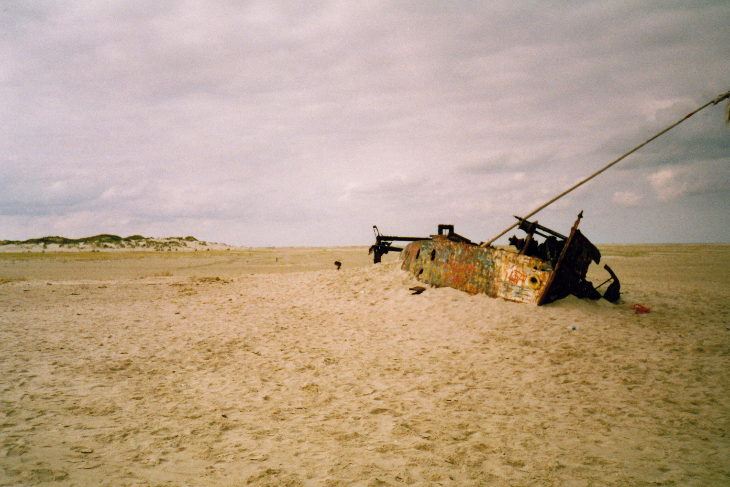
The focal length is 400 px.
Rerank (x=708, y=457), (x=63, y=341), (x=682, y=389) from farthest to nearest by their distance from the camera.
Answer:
(x=63, y=341)
(x=682, y=389)
(x=708, y=457)

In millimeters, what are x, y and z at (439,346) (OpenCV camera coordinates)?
(1334, 1842, 7052)

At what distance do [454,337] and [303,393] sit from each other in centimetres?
344

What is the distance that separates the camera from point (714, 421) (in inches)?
165

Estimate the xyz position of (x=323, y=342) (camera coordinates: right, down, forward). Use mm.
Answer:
(-796, 1901, 7641)

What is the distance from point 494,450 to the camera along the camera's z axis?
11.8 ft

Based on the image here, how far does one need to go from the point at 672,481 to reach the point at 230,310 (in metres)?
9.59

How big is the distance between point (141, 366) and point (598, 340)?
769 centimetres

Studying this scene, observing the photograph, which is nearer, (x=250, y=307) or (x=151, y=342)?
(x=151, y=342)

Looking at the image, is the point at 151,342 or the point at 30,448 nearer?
the point at 30,448

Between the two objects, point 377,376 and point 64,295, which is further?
point 64,295

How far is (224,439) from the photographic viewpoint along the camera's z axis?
3842 mm

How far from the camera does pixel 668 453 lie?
139 inches

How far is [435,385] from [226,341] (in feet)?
13.8

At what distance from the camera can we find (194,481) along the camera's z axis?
10.3 ft

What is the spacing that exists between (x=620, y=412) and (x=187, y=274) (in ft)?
70.6

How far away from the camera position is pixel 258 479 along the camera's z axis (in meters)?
3.15

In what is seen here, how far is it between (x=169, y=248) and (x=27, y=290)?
41.6 metres

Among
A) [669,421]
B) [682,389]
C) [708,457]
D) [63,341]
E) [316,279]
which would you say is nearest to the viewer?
[708,457]

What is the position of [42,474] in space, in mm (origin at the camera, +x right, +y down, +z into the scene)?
(-2484, 1787, 3110)

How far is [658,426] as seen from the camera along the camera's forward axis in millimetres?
4104

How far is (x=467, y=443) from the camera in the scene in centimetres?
374

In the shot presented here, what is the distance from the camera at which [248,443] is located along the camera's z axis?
3.77 meters
